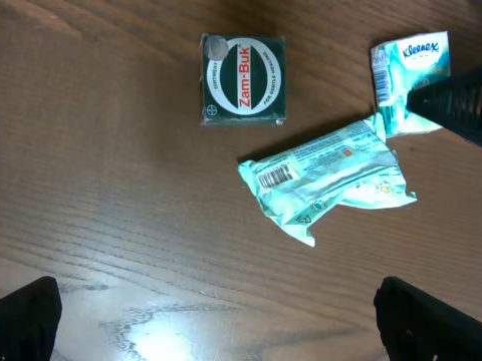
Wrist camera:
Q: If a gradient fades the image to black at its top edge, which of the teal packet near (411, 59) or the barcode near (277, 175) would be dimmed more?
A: the teal packet
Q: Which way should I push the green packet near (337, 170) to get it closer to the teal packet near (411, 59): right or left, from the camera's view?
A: right
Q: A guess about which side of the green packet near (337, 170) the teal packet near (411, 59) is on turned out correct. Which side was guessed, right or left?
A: right
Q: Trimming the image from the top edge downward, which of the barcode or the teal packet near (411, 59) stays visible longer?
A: the barcode
